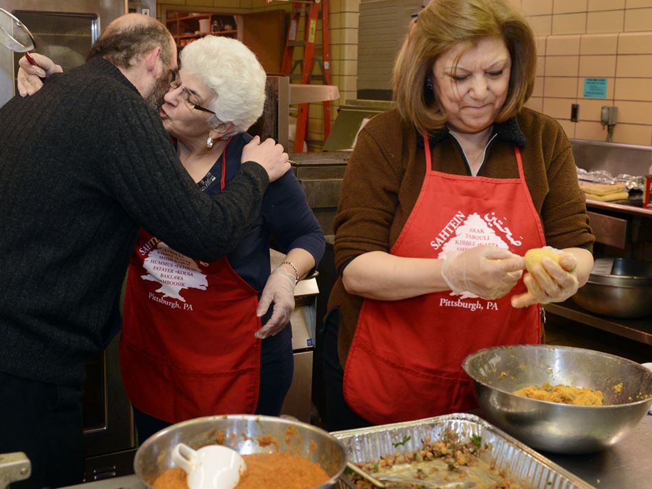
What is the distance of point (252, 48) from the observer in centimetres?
773

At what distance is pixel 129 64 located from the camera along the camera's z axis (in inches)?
69.6

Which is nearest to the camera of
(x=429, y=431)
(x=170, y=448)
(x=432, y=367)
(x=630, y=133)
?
(x=170, y=448)

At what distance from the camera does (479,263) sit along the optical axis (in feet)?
4.94

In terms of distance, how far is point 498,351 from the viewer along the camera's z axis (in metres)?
1.62

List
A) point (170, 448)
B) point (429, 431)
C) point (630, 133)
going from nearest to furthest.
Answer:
1. point (170, 448)
2. point (429, 431)
3. point (630, 133)

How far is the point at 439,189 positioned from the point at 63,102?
0.81 metres

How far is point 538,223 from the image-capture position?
5.72 feet

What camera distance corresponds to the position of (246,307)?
204 cm

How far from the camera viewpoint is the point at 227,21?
7.80 metres

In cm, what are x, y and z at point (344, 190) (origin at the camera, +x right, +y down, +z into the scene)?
(4, -12, 179)

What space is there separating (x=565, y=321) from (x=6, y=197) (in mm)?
4214

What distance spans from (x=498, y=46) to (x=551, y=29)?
3.95 meters

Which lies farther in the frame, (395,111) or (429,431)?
(395,111)

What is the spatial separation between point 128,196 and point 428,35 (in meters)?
0.73

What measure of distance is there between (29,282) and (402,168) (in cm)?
83

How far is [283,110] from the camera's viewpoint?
331cm

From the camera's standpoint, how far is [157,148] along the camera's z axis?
5.03 feet

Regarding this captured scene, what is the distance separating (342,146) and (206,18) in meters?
3.63

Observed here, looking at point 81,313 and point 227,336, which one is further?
point 227,336

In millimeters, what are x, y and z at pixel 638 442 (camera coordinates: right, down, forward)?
(596, 378, 1493)

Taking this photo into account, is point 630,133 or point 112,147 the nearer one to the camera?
point 112,147

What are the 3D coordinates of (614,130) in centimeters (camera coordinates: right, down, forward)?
(179, -71, 487)
